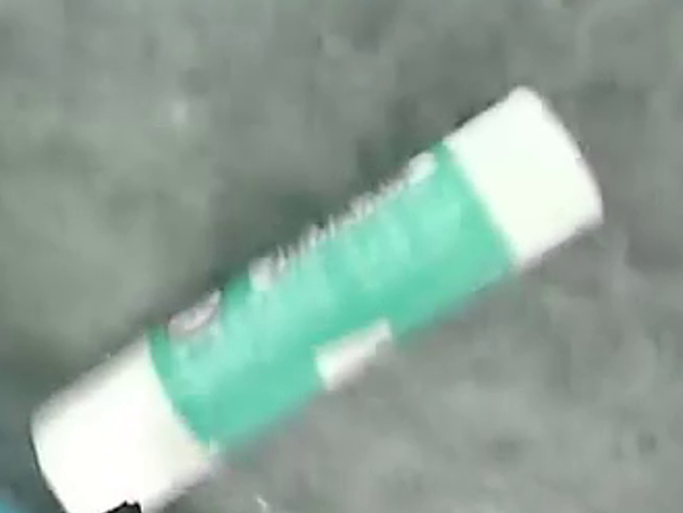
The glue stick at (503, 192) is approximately 2.1 centimeters in width.
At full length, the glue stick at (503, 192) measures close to 8.7 centimeters.
